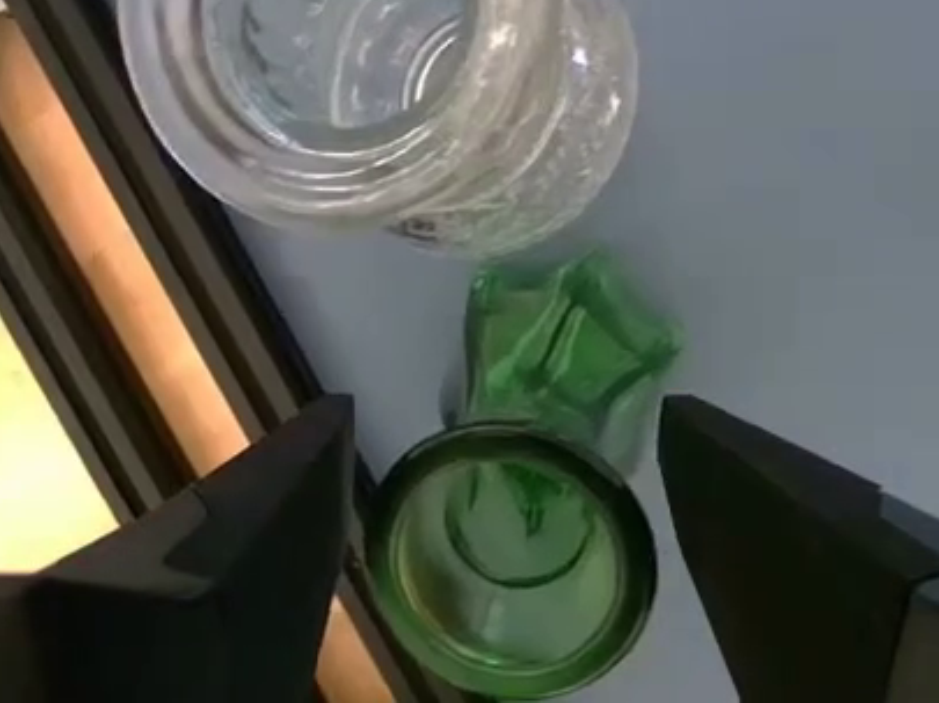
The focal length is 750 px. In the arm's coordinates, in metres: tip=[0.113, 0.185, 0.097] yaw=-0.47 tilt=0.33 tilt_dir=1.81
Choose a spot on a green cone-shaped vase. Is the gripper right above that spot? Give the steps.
Green cone-shaped vase: at (515, 551)
Going straight down, the gripper lands at: (505, 423)
Offset right in the image ≈ 0.001 m
Offset up in the image ≈ -0.018 m
Image right, in the arm's axes = (cos(yaw), sin(yaw)) = (cos(-0.47), sin(-0.47)) = (0.892, -0.453)
Image up, in the arm's axes = (-sin(yaw), cos(yaw)) = (0.453, 0.892)
Move = offset right * image right + offset up * image up = 0.001 * (0.892, -0.453) + (-0.018) * (0.453, 0.892) = (-0.007, -0.017) m
New position = tip + move = (0.113, 0.185) + (-0.007, -0.017) = (0.106, 0.168) m
Distance to move = sqrt((-0.007)^2 + (-0.017)^2) = 0.018 m
Lined up (within 0.02 m)? 0.018 < 0.02, so yes
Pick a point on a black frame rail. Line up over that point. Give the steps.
Black frame rail: at (177, 212)
Going straight down, the gripper lands at: (505, 423)
Offset right in the image ≈ -0.108 m
Offset up in the image ≈ 0.032 m
Image right, in the arm's axes = (cos(yaw), sin(yaw)) = (cos(-0.47), sin(-0.47)) = (0.892, -0.453)
Image up, in the arm's axes = (-sin(yaw), cos(yaw)) = (0.453, 0.892)
Move = offset right * image right + offset up * image up = -0.108 * (0.892, -0.453) + 0.032 * (0.453, 0.892) = (-0.082, 0.077) m
New position = tip + move = (0.113, 0.185) + (-0.082, 0.077) = (0.031, 0.262) m
Distance to move = sqrt((-0.082)^2 + 0.077^2) = 0.112 m
Already lined up (within 0.02 m)? 0.112 >= 0.02, so no
